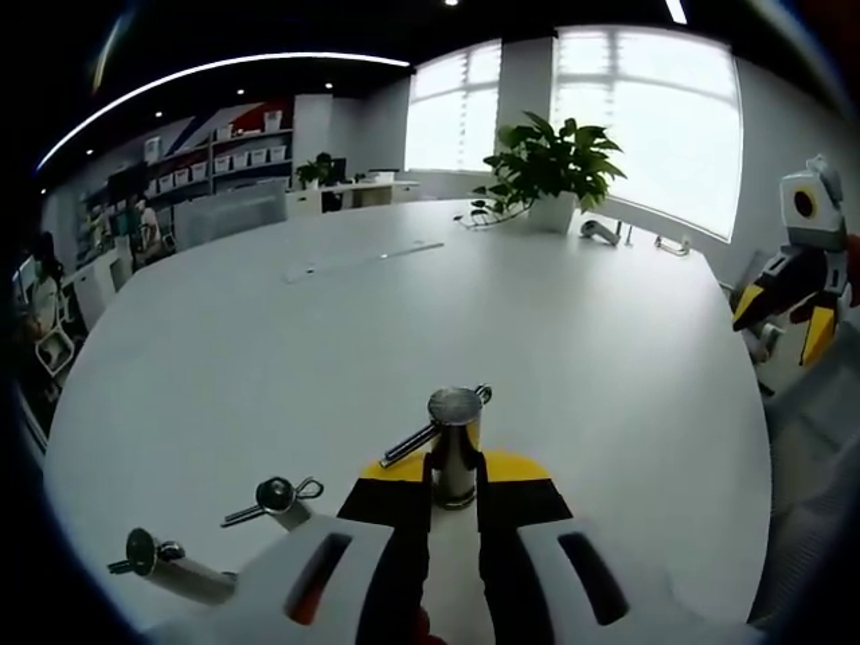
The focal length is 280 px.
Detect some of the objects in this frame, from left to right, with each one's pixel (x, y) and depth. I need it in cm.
1. white storage bin: [241, 160], 303.7 cm
2. white storage bin: [272, 121], 306.3 cm
3. white storage bin: [277, 153], 341.9 cm
4. green potted plant: [309, 174], 252.3 cm
5. white desk: [364, 194], 324.3 cm
6. green potted plant: [544, 172], 64.0 cm

